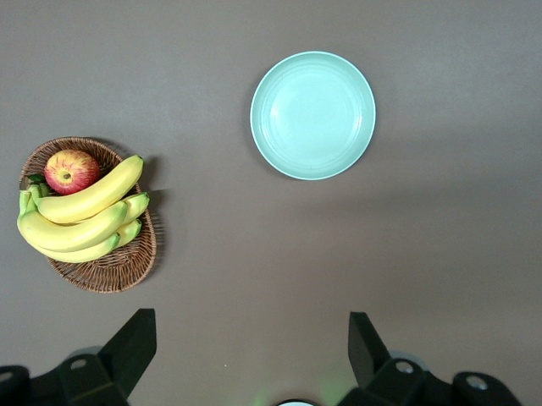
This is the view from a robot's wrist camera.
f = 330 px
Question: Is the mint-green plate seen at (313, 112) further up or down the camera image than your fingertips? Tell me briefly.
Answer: The mint-green plate seen at (313, 112) is further up in the camera image.

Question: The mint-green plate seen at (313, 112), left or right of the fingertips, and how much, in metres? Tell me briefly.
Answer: 0.075 metres right.

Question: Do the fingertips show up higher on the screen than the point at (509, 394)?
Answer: Yes.

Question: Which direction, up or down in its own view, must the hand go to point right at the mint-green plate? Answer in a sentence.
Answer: Head up to aim at the mint-green plate.

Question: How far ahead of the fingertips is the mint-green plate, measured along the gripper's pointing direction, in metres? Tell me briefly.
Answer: Roughly 0.389 metres ahead of the tips.

